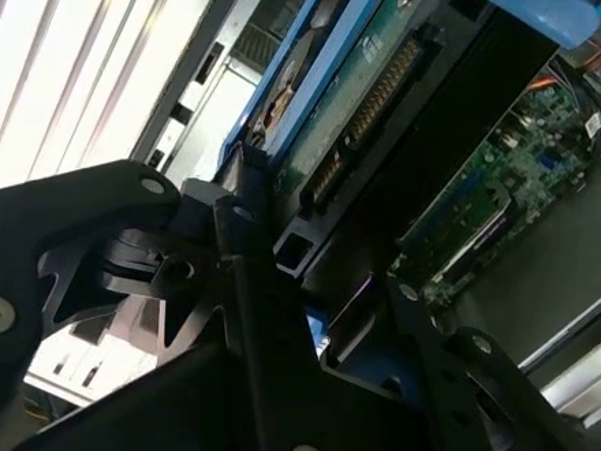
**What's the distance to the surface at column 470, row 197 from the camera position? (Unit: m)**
about 0.50 metres

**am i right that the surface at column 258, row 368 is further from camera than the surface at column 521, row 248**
nope

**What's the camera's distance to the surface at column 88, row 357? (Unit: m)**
about 0.66 metres

